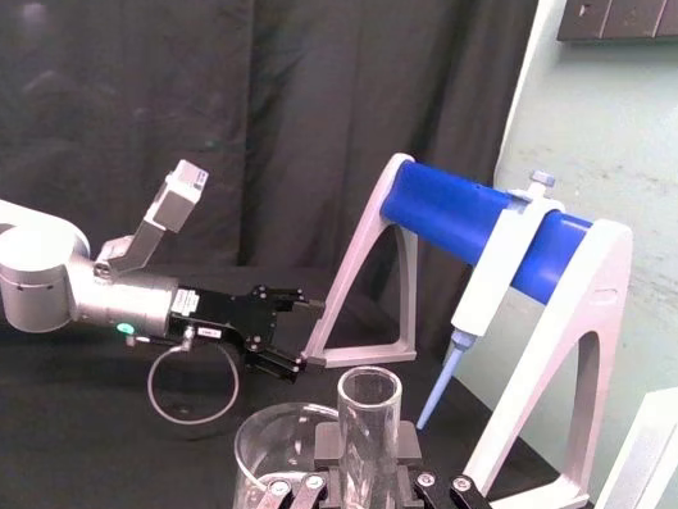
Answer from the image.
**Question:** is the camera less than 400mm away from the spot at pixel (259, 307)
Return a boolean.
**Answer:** False

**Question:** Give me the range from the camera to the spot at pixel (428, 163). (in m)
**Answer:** 1.010m

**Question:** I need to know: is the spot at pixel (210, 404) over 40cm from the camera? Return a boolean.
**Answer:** True

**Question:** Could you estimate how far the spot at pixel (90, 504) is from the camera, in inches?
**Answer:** 15.3in

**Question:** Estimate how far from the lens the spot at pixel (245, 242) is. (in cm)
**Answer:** 96.5cm

